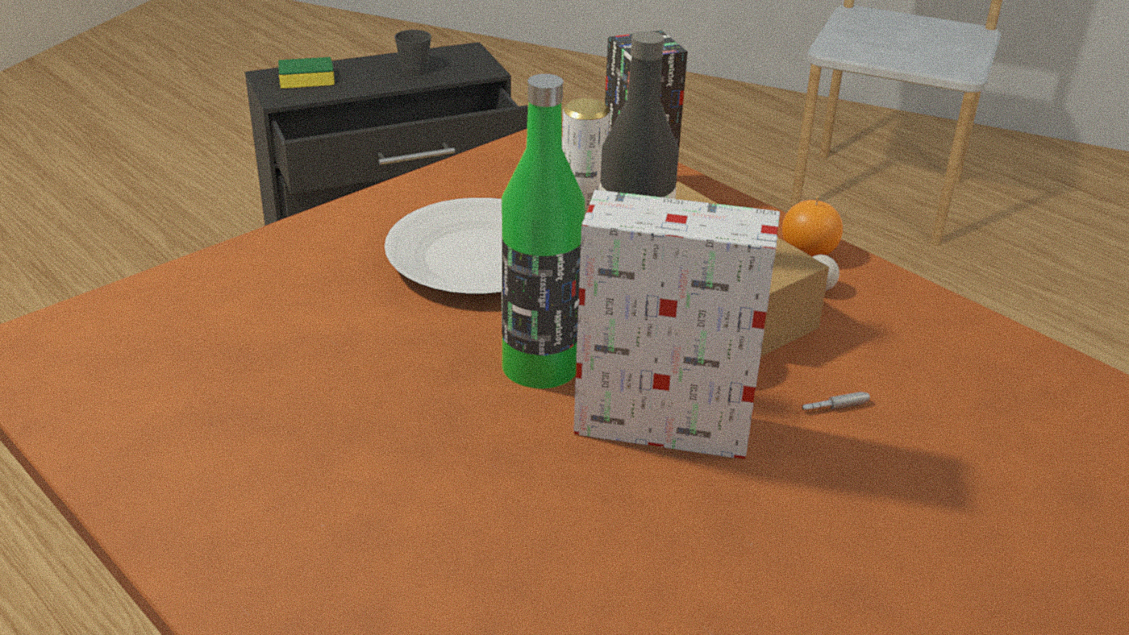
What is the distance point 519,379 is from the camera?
1.161m

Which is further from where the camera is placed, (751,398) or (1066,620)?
(751,398)

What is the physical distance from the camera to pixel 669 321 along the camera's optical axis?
1016 mm

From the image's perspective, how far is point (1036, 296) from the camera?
296.8 cm

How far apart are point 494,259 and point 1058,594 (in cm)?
67.5

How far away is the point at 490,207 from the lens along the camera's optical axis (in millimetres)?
1420

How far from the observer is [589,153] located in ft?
4.555

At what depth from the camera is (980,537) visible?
1.008 m

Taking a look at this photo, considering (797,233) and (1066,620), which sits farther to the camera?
(797,233)

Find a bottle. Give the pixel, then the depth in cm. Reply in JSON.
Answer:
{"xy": [541, 250], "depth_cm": 107.3}

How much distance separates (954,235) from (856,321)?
2079 mm

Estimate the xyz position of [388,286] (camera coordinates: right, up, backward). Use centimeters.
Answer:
(-19.1, 3.4, -130.4)

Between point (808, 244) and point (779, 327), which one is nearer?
point (779, 327)

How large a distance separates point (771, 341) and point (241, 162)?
255.2 centimetres

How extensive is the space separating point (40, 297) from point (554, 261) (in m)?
2.153

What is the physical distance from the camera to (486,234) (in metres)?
1.394

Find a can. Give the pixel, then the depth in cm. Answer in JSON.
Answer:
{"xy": [585, 142], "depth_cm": 138.0}

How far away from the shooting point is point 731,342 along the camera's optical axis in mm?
1015

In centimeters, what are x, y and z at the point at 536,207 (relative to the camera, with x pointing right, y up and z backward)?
(-2.4, 9.7, -105.4)
